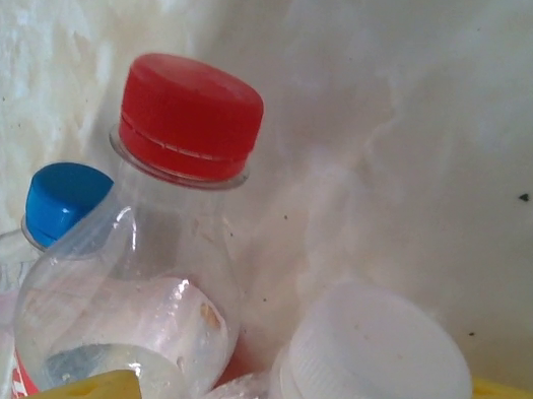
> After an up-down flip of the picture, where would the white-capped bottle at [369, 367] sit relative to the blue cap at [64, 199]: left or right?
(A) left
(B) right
B
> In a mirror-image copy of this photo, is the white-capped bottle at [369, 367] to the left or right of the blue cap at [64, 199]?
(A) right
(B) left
B
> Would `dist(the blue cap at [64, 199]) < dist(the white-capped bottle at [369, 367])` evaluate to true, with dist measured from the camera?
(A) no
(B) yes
A
